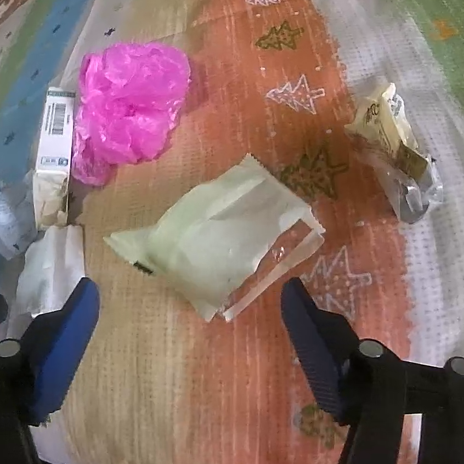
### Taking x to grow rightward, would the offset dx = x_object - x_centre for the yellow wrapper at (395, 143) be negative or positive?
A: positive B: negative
A: positive

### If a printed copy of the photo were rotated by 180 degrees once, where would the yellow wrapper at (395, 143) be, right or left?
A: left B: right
A: left

